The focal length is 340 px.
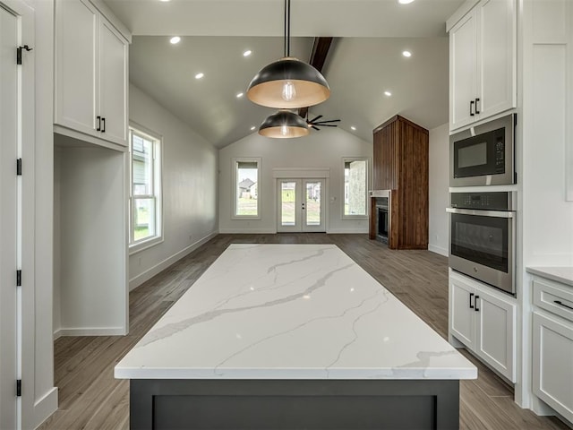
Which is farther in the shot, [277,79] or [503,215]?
[503,215]

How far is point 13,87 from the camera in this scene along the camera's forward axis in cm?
169

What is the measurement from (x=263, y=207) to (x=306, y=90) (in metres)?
9.48

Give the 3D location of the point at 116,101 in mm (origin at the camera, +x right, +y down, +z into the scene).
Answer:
(-1406, -938, 2855)

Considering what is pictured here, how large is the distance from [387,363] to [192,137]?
735 cm

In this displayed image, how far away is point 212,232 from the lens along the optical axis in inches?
402

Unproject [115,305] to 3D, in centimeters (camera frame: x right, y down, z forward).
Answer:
(-152, 80, 307)

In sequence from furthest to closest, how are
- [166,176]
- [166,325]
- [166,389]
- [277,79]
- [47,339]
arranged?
[166,176] > [47,339] > [277,79] > [166,325] > [166,389]

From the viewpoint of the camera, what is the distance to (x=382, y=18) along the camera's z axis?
2.76m

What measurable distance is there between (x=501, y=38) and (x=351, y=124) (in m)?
8.04

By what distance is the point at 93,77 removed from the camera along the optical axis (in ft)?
8.18

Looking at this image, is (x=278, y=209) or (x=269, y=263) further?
(x=278, y=209)

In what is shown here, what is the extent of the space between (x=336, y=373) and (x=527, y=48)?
2.18 meters

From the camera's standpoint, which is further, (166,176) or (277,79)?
(166,176)

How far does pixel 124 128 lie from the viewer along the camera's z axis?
9.86 feet

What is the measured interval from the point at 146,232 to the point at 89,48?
3.22 m

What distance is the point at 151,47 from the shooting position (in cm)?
399

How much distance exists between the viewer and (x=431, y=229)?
762 centimetres

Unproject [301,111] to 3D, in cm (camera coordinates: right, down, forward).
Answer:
(36, -255, 850)

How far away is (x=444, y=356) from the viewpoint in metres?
0.85

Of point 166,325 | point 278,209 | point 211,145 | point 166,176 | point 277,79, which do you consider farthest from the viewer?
point 278,209

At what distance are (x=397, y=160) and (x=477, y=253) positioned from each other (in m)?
5.57

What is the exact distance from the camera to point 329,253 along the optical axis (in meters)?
2.35
